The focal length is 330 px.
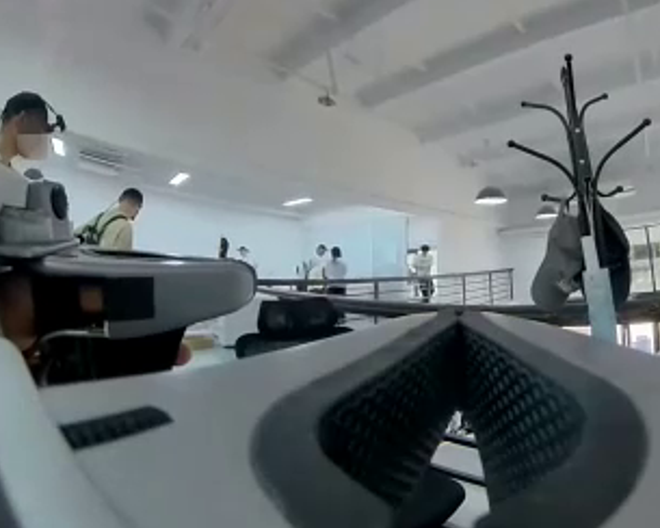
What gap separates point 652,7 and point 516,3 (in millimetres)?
1546

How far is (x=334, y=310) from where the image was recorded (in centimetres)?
162.2

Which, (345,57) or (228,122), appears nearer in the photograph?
(345,57)

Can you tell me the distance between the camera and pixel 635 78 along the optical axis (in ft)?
8.221

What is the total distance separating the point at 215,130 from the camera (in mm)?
4694

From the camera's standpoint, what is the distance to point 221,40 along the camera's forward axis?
3434mm

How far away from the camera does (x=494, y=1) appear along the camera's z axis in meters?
2.226

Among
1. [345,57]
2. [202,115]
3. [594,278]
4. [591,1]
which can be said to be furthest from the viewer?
[202,115]

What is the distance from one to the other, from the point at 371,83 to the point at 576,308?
4.395 m

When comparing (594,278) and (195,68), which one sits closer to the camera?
(594,278)

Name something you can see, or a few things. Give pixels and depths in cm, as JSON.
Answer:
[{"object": "coat stand", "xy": [578, 159], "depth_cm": 65.2}, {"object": "grey garment", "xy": [561, 262], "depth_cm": 69.3}]

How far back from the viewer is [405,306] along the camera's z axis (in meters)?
1.570

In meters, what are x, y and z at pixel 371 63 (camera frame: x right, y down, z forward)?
(0.380, -2.523, 3.714)

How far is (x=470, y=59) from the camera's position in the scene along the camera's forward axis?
124.67 inches

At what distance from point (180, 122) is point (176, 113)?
134mm

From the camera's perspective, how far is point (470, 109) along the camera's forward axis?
439.3 centimetres

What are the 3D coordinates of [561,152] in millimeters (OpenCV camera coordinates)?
(4084, -1856, 4628)

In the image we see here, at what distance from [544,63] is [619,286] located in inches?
153.88
